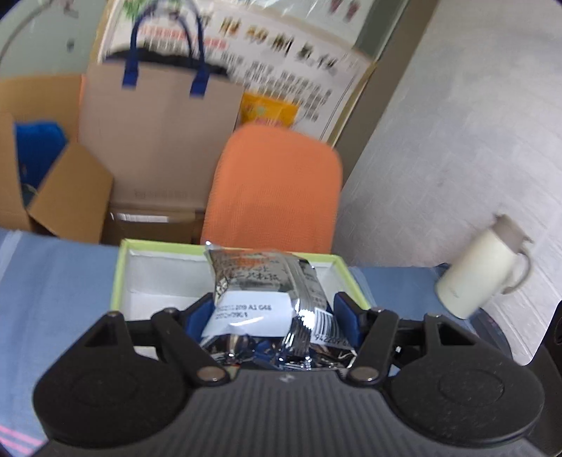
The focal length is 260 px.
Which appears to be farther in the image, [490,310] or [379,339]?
[490,310]

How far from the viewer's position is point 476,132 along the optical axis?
603mm

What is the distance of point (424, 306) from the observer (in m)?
0.515

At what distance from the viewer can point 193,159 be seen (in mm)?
651

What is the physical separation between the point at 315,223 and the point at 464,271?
425mm

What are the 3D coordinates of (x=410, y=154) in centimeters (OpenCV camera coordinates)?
(43.6, -28.8, 84.7)

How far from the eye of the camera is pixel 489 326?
1.638 feet

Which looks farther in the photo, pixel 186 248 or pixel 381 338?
pixel 186 248

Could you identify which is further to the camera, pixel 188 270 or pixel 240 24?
pixel 240 24

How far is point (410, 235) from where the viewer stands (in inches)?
32.74

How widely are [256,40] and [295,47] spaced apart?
136 millimetres

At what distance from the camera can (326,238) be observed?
777 mm

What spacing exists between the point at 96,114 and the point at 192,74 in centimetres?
26.2

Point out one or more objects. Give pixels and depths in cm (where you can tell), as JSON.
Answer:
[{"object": "blue striped cloth", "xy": [52, 281]}, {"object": "open cardboard box", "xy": [42, 175]}, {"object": "cream lidded mug", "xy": [481, 270], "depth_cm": 47.7}, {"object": "silver foil snack packet", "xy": [266, 291]}]

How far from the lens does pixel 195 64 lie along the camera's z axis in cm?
53.8

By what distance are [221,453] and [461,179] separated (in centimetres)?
84.8

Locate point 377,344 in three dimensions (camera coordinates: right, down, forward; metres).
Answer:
(0.028, 0.035, 0.074)

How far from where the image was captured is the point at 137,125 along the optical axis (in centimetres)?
53.1
